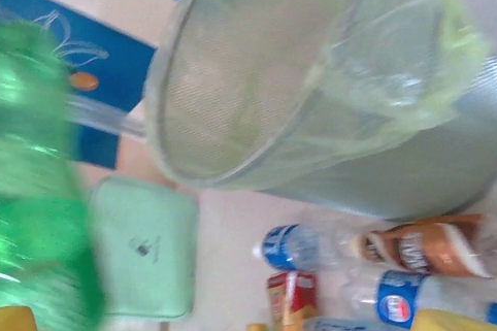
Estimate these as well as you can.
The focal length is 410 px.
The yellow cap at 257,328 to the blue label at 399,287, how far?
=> 9.3 inches
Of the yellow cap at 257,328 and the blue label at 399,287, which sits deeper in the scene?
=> the yellow cap
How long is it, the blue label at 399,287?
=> 2.1 inches
